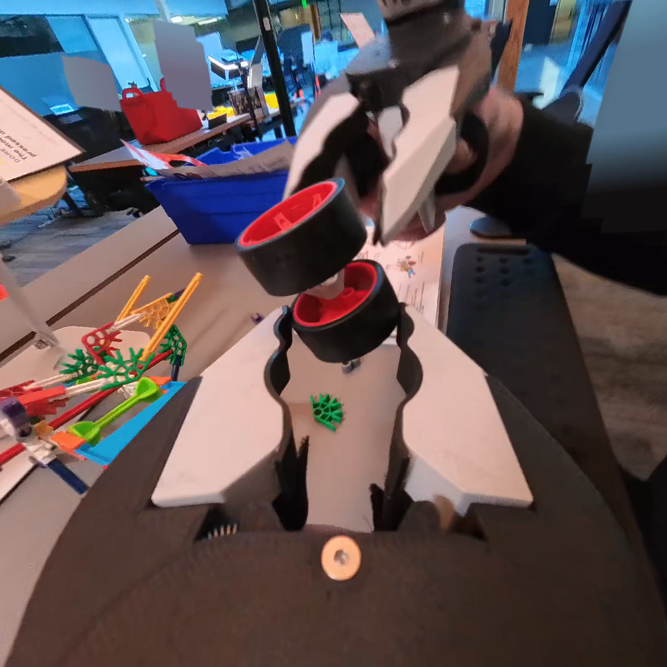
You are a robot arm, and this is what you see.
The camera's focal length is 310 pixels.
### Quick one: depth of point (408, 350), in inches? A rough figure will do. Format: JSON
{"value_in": 4}

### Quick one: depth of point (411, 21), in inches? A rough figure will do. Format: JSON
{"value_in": 7}

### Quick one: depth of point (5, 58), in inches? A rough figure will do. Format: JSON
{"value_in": 175}

